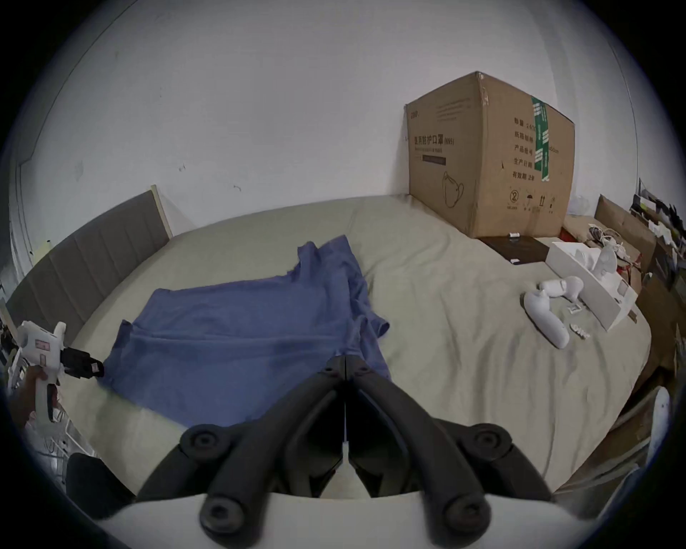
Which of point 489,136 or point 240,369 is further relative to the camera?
point 489,136

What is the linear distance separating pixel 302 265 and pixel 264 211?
2.420ft

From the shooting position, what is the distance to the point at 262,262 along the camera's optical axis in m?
0.51

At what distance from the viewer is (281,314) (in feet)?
1.09

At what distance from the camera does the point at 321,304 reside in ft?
1.11

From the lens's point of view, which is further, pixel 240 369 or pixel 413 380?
pixel 240 369

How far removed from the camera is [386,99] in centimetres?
75.2

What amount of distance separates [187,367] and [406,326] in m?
0.36

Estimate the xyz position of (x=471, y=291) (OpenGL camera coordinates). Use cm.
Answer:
(24.5, -3.1, -33.8)

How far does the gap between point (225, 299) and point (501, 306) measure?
54.2 centimetres

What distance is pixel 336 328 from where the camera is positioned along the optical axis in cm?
28.7

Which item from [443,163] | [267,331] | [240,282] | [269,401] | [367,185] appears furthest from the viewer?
[367,185]

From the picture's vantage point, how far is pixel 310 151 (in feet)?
2.94

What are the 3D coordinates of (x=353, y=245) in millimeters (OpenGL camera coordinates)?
(28, 78, -534)

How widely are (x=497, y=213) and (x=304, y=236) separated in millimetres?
610

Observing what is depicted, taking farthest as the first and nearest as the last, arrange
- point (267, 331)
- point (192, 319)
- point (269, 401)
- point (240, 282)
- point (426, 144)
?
1. point (426, 144)
2. point (240, 282)
3. point (192, 319)
4. point (267, 331)
5. point (269, 401)

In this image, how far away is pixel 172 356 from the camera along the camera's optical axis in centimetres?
25.6

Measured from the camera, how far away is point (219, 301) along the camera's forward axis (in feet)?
1.25

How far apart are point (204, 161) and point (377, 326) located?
1.22 m

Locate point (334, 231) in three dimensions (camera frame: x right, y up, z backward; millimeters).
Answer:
(-25, 138, -635)

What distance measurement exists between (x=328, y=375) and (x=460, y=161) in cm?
69.3

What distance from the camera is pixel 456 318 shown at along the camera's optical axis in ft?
0.95
